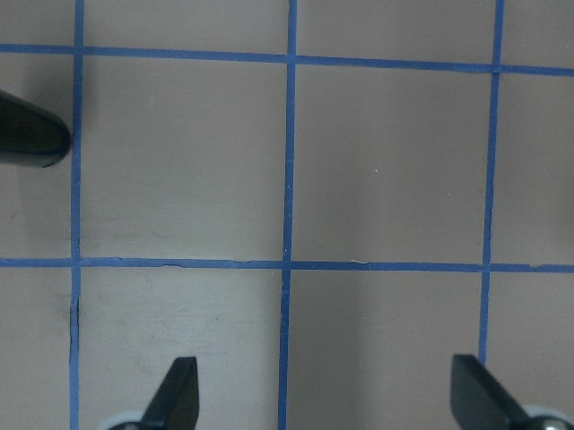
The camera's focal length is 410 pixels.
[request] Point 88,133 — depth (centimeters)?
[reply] 47.0 cm, roughly.
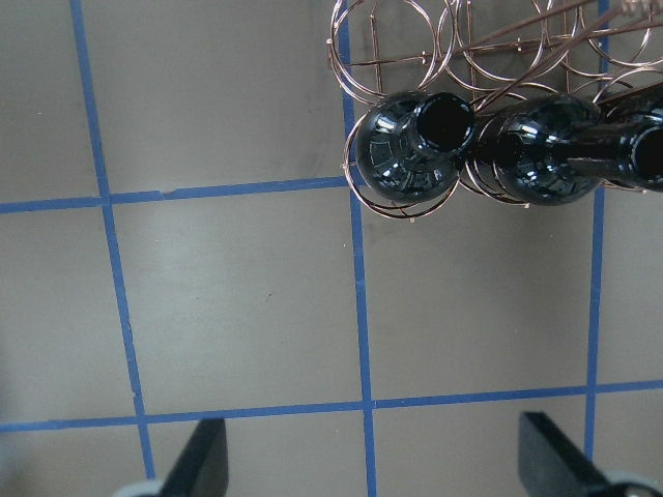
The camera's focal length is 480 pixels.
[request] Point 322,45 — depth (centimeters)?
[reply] 44.1 cm, roughly.
